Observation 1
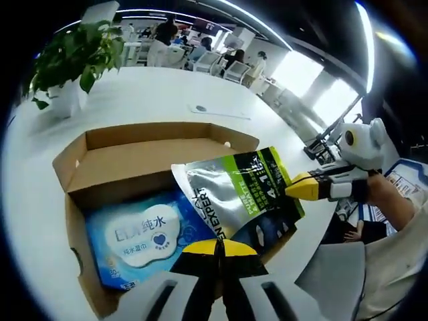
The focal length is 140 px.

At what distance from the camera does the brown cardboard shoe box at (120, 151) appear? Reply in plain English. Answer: Looking through the camera, the brown cardboard shoe box at (120, 151) is about 0.199 m away.
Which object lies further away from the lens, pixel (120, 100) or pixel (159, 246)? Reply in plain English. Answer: Comparing pixel (159, 246) and pixel (120, 100), the more distant object is pixel (120, 100).
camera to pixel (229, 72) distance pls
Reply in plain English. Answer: The distance between the lens and pixel (229, 72) is 2.391 m.
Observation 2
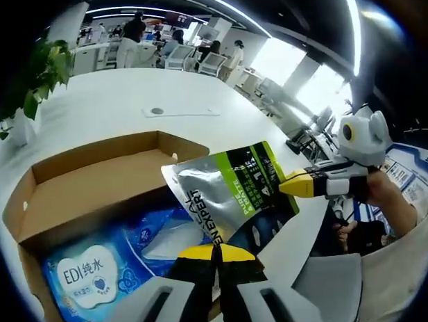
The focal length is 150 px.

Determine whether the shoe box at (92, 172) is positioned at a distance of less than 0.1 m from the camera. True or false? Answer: false
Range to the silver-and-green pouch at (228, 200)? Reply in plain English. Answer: Looking through the camera, the silver-and-green pouch at (228, 200) is about 0.140 m away.
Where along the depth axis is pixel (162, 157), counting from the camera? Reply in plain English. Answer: From the viewpoint of this photo, pixel (162, 157) is 0.253 m away.
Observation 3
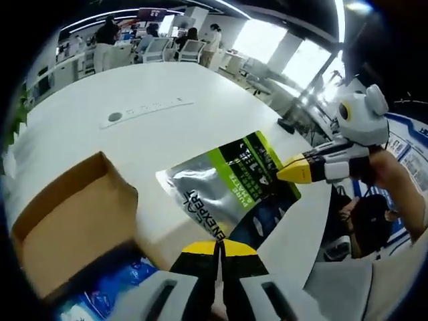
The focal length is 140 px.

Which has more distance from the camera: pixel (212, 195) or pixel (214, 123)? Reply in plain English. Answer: Of pixel (214, 123) and pixel (212, 195), the camera is farther from pixel (214, 123).
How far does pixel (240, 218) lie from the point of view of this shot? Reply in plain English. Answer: Pixel (240, 218) has a depth from the camera of 0.139 m.
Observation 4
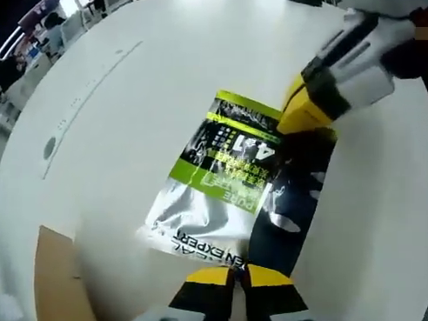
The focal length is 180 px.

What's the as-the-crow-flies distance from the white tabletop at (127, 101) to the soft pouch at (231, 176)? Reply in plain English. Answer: The real-world distance between the white tabletop at (127, 101) and the soft pouch at (231, 176) is approximately 0.165 m.
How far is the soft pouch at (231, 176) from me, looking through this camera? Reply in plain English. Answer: The z-distance from the camera to the soft pouch at (231, 176) is 0.141 m.
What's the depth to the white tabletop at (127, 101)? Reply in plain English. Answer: The scene depth at the white tabletop at (127, 101) is 0.205 m.
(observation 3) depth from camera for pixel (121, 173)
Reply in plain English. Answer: The camera sees pixel (121, 173) at a depth of 0.206 m.
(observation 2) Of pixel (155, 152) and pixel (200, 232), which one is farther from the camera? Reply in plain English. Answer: Of pixel (200, 232) and pixel (155, 152), the one with the larger depth is pixel (155, 152).
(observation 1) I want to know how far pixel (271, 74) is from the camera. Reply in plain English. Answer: The distance from the camera to pixel (271, 74) comes out to 3.834 m.
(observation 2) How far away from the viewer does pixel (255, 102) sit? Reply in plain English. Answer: The camera is separated from pixel (255, 102) by 3.791 m.
